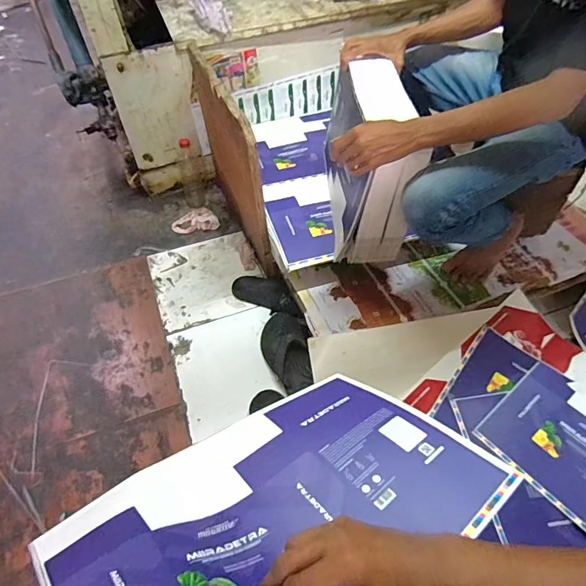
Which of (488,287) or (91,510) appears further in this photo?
(488,287)

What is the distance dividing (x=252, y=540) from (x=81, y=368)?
2.417 feet

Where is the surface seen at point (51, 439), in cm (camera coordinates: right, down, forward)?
(-52.1, 31.8, 88.0)

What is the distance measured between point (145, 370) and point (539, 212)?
1.03 meters

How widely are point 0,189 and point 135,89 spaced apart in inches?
26.75

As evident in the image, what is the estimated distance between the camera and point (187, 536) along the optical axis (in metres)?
0.39

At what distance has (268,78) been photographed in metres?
1.27

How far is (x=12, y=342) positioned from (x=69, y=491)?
43.1 centimetres

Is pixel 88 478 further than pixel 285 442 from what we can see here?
Yes

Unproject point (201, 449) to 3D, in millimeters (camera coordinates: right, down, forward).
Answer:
(-117, 201, 523)

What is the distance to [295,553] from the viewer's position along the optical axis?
0.33 meters

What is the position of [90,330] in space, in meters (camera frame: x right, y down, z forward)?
(-0.522, 0.096, 1.054)

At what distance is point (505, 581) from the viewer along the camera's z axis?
312 millimetres

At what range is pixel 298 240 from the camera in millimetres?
997

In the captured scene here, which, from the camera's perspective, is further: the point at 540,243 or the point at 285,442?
the point at 540,243

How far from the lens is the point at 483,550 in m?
0.34

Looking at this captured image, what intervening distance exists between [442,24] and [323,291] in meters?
0.65

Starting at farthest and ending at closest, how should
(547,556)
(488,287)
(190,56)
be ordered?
(190,56) → (488,287) → (547,556)

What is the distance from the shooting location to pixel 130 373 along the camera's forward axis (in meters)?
0.98

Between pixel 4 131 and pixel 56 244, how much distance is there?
2.248 feet

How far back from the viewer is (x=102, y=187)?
141.2 cm

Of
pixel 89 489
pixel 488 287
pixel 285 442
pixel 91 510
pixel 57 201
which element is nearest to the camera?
pixel 91 510

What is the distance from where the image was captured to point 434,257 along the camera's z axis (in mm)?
1070
